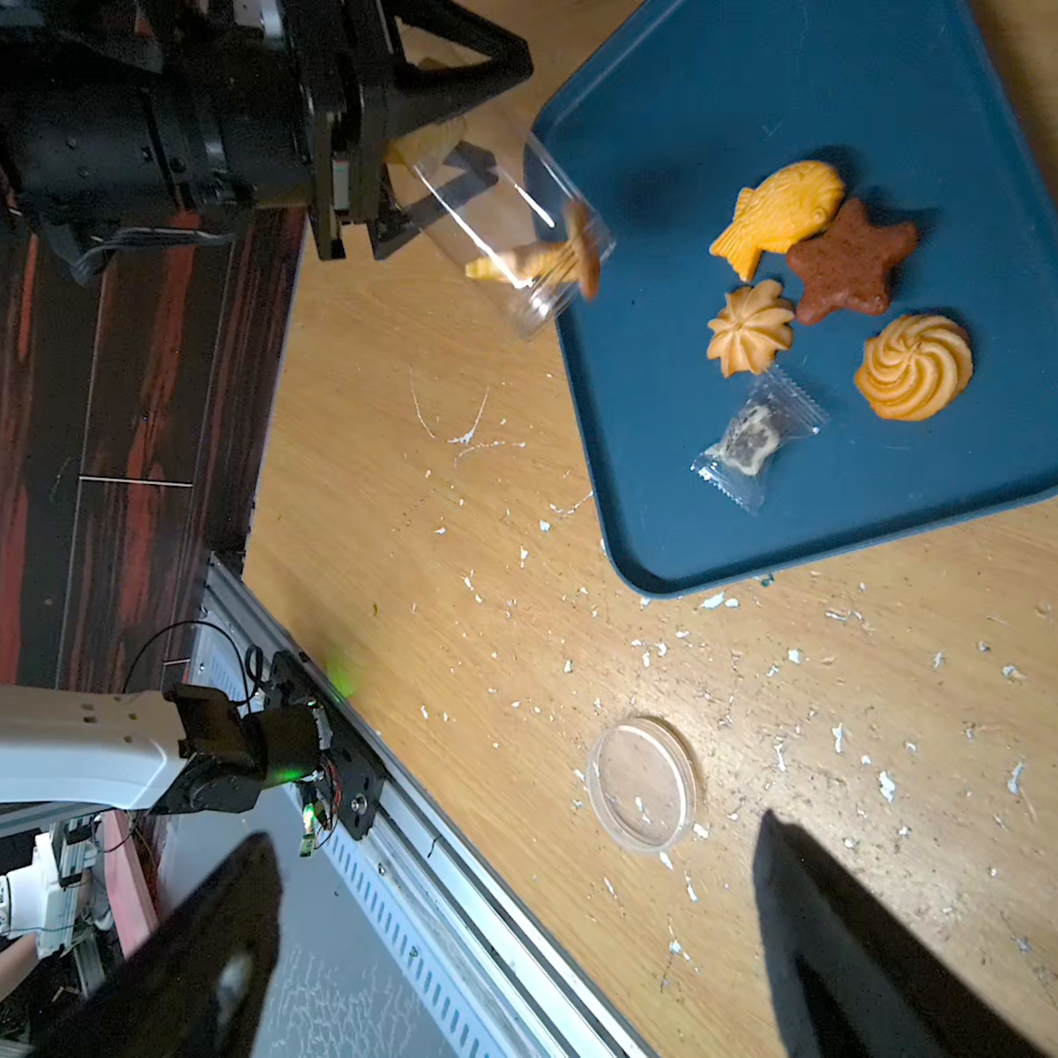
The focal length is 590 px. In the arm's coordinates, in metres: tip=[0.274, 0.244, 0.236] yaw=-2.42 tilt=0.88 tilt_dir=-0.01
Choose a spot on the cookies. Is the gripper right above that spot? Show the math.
Cookies: pixel (850, 265)
Going straight down, the gripper lands at: (858, 681)
Error right in the image ≈ 0.008 m
Error up in the image ≈ 0.168 m
Image right, in the arm's axes = (cos(yaw), sin(yaw)) = (cos(-2.42), sin(-2.42)) = (-0.751, -0.661)
Image up, in the arm's axes = (-sin(yaw), cos(yaw)) = (0.661, -0.751)
Move = error right · image right + error up · image up = 0.008 · (-0.751, -0.661) + 0.168 · (0.661, -0.751) = (0.105, -0.131) m
Target = tip + move = (0.274, 0.244) + (0.105, -0.131) = (0.379, 0.113) m
Length of the move = √(0.105² + (-0.131)²) = 0.168 m
Lined up (within 0.02 m)? 0.168 ≥ 0.02, so no
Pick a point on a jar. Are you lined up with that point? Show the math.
Jar: pixel (513, 237)
Going straight down, the gripper lands at: (858, 681)
Error right in the image ≈ -0.110 m
Error up in the image ≈ 0.187 m
Image right, in the arm's axes = (cos(yaw), sin(yaw)) = (cos(-2.42), sin(-2.42)) = (-0.751, -0.661)
Image up, in the arm's axes = (-sin(yaw), cos(yaw)) = (0.661, -0.751)
Move = error right · image right + error up · image up = -0.110 · (-0.751, -0.661) + 0.187 · (0.661, -0.751) = (0.206, -0.068) m
Target = tip + move = (0.274, 0.244) + (0.206, -0.068) = (0.480, 0.176) m
Length of the move = √(0.206² + (-0.068)²) = 0.217 m
Lined up (within 0.02 m)? 0.217 ≥ 0.02, so no
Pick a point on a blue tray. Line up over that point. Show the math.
Blue tray: pixel (844, 82)
Going straight down, the gripper lands at: (858, 681)
Error right in the image ≈ 0.005 m (measured parallel to the ground, though from here the point appears left of the landing spot)
Error up in the image ≈ 0.257 m
Image right, in the arm's axes = (cos(yaw), sin(yaw)) = (cos(-2.42), sin(-2.42)) = (-0.751, -0.661)
Image up, in the arm's axes = (-sin(yaw), cos(yaw)) = (0.661, -0.751)
Move = error right · image right + error up · image up = 0.005 · (-0.751, -0.661) + 0.257 · (0.661, -0.751) = (0.166, -0.196) m
Target = tip + move = (0.274, 0.244) + (0.166, -0.196) = (0.440, 0.048) m
Length of the move = √(0.166² + (-0.196)²) = 0.257 m
Lined up to begin with (within 0.02 m)? 0.257 ≥ 0.02, so no
